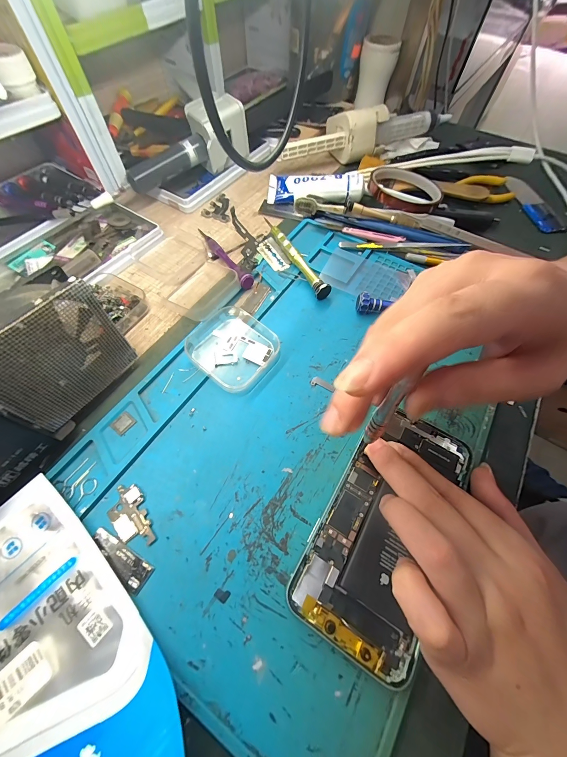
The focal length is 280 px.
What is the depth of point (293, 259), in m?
0.28
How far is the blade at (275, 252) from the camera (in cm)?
29.3
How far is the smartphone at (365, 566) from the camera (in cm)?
18.3
